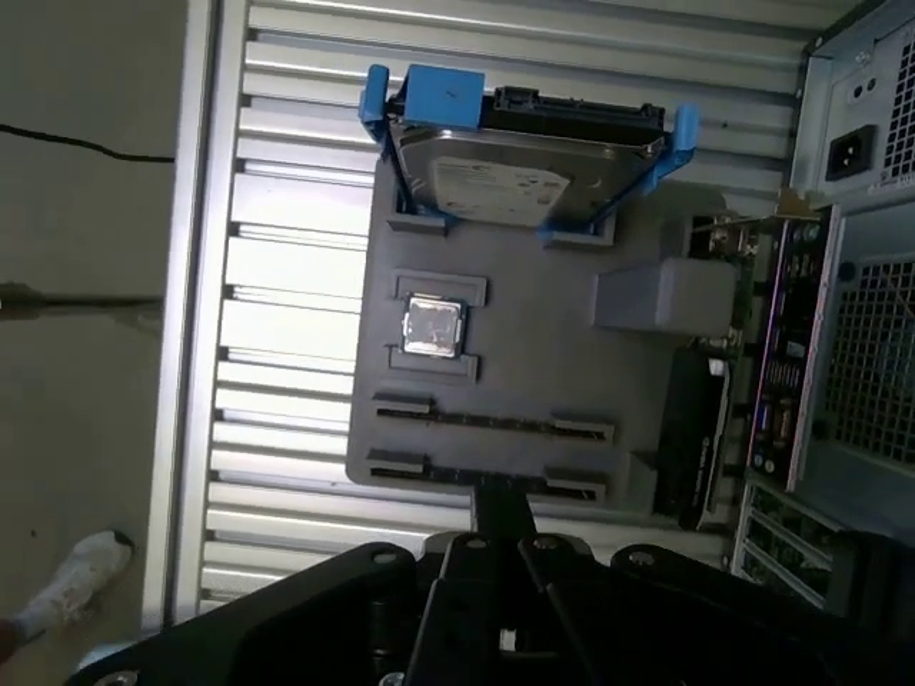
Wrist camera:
Q: How far should the jaws open to grab the white shoe in centimeters?
A: about 8.8 cm
Q: closer to camera: the grey holder or the white shoe?
A: the grey holder
